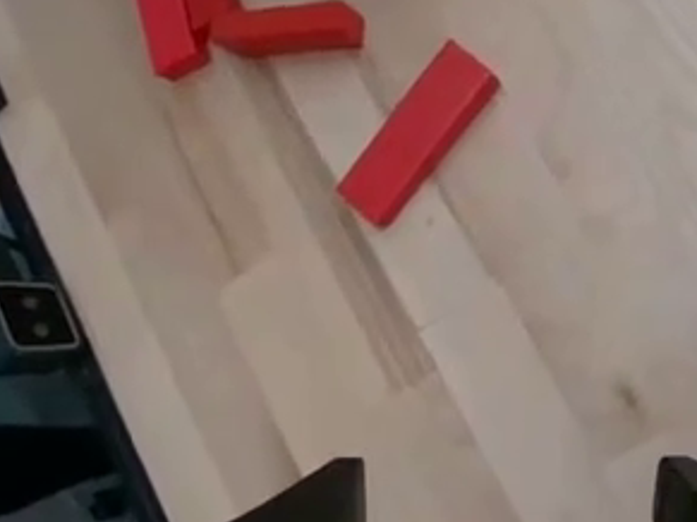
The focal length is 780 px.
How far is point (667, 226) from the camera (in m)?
0.335
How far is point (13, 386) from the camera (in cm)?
147.9
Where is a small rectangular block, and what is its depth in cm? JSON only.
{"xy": [180, 51], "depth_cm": 40.9}
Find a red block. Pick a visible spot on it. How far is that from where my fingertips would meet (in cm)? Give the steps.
Where the fingertips would meet: pixel (516, 485), depth ≈ 10.9 cm
Red block: pixel (456, 85), depth ≈ 35.3 cm
Forward = object depth - fingertip depth = 35.3 - 10.9 = 24.4 cm
Right of the fingertips ≈ -0.4 cm
Down from the fingertips ≈ -14.1 cm
Distance = √(forward² + right² + down²) = √(24.4² + (-0.4)² + (-14.1)²) = 28.2 cm
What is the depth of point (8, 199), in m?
0.476
